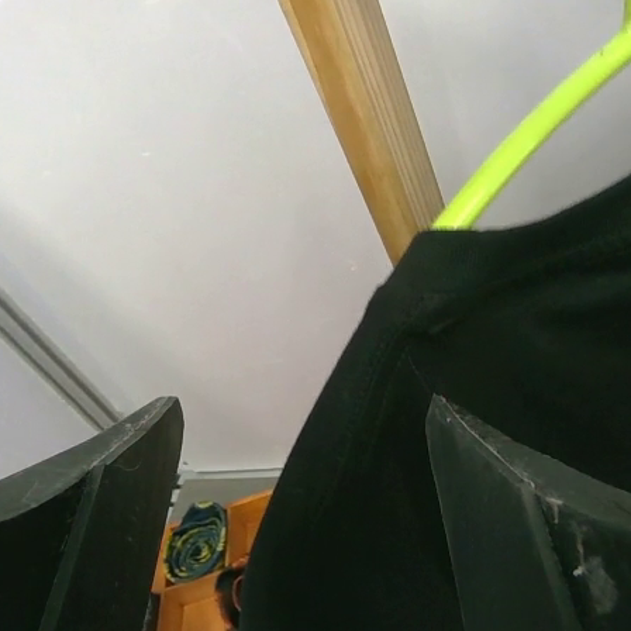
> which side of the image does the black t-shirt at column 597, row 330 need to move toward to line up with the gripper? Answer in JSON.
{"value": "left"}
> From the gripper, is the wooden rod at column 341, row 35 toward the left or right edge of the image? Answer in JSON.
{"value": "right"}
> Is advancing the gripper 3 cm enough to take its fingertips past the black t-shirt at column 597, row 330? Answer in JSON.
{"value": false}
> Moving the wooden rod at column 341, row 35 toward the black t-shirt at column 597, row 330: up or down, as seen in the picture? Answer in JSON.
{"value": "down"}
